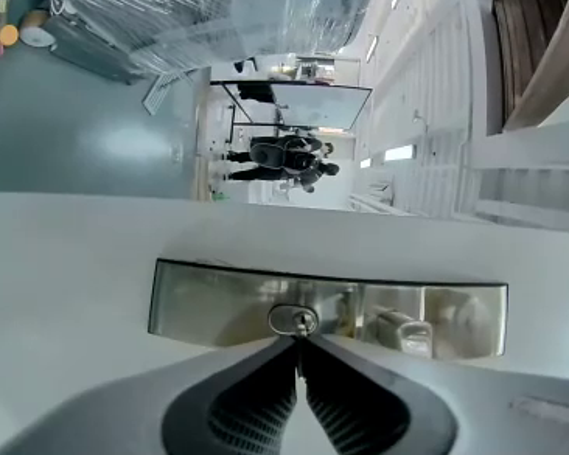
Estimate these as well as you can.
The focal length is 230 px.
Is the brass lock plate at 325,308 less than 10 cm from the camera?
no
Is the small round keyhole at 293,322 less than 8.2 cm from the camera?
no
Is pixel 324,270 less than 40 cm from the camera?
yes
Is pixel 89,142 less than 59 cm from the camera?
no
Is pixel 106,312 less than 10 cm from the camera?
no
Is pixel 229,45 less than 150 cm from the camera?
yes
